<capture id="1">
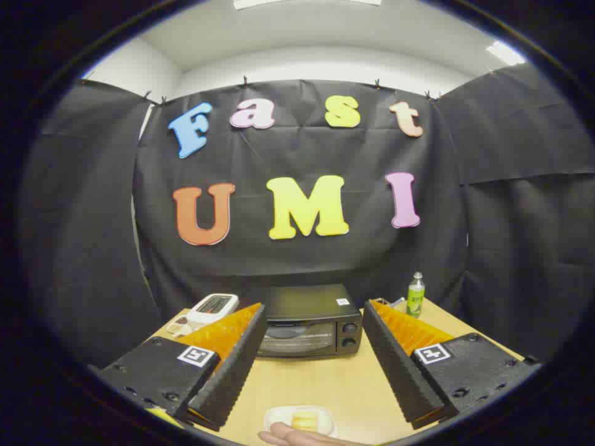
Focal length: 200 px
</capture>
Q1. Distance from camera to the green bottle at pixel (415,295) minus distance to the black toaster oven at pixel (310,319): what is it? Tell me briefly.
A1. Roughly 155 mm.

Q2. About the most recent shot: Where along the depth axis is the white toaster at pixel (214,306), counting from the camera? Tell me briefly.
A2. Looks like 553 mm.

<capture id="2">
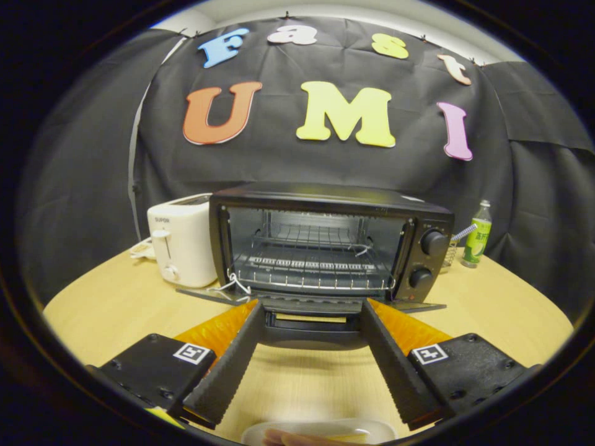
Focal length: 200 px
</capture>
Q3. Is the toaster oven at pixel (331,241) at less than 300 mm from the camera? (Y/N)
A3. N

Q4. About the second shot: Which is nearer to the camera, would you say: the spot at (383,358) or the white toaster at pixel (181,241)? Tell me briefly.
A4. The spot at (383,358) sits closer.

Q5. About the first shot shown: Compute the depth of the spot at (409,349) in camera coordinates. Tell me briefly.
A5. Close to 68 mm.

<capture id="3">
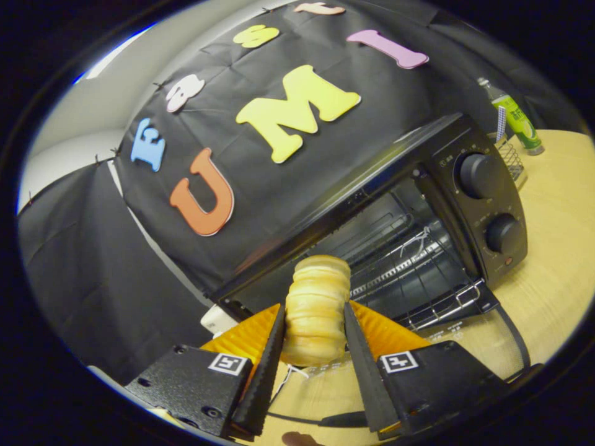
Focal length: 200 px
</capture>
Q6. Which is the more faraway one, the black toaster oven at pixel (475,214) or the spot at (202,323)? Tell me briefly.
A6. The spot at (202,323) is more distant.

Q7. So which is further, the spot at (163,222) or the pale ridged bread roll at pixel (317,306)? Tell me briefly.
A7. The spot at (163,222) is more distant.

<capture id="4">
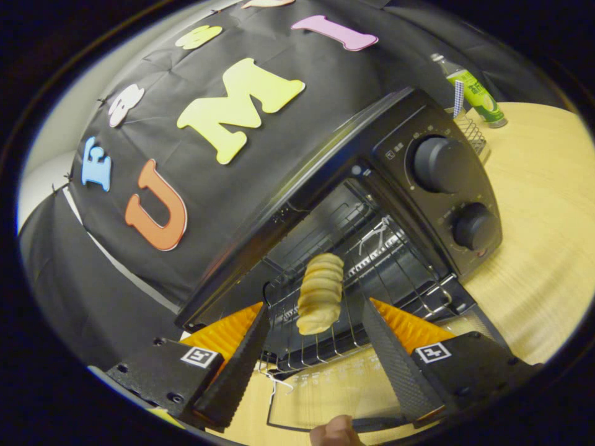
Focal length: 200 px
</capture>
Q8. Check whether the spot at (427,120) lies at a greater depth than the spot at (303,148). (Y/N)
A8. N

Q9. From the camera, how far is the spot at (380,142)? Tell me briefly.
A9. Depth: 90 mm.

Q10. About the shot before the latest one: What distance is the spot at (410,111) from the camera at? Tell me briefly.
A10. 410 mm, roughly.

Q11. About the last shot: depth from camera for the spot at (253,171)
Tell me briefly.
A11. Roughly 511 mm.

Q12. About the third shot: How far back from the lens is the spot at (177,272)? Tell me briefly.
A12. About 771 mm.

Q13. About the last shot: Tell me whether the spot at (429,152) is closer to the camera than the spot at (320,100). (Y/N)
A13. Y

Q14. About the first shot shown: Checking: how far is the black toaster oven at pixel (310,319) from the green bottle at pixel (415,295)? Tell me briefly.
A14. Best guess: 409 mm.

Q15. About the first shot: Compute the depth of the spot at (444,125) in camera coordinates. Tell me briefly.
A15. Around 913 mm.

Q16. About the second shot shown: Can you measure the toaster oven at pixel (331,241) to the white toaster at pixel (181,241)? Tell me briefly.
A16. They're about 299 mm apart.

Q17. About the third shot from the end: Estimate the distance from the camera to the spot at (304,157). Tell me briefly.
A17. 616 mm.

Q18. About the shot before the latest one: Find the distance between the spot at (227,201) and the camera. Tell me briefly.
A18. Roughly 650 mm from the viewpoint.

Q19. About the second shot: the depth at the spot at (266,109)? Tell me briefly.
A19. Roughly 599 mm.

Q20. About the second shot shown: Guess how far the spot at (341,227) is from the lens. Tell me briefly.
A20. About 452 mm from the camera.

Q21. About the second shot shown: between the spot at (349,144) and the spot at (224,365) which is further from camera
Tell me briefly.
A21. The spot at (349,144), I'd say.

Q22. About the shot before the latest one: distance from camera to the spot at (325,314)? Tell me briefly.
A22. Approximately 122 mm.

